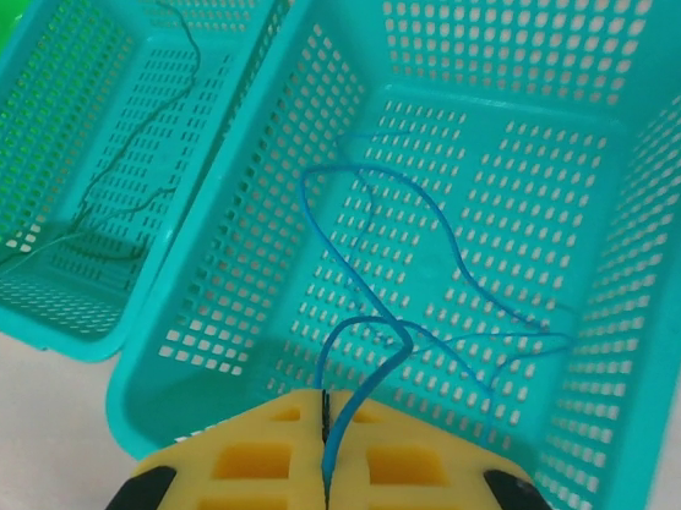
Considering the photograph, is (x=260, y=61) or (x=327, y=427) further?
(x=260, y=61)

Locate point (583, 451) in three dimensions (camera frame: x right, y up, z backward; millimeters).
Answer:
(114, -92, -230)

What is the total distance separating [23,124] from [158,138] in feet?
0.393

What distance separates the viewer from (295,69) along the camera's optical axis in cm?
32.7

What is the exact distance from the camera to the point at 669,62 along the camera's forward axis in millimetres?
280

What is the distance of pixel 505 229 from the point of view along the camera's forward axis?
0.338m

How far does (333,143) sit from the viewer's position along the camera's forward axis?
1.239 ft

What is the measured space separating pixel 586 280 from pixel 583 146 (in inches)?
3.87

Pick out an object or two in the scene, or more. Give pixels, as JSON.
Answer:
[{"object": "long blue cable", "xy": [363, 390]}]

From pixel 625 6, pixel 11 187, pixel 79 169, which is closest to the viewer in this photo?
pixel 625 6

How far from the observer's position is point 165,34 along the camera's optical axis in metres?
0.499

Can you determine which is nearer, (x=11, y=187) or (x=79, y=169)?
(x=11, y=187)

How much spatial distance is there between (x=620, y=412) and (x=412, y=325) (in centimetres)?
13.7

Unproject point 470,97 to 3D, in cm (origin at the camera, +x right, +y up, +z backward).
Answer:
(10.1, 12.3, -37.4)

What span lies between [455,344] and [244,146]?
190mm

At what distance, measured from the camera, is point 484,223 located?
34.4 centimetres

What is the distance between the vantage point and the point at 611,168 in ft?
1.073

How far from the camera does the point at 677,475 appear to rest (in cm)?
27.2
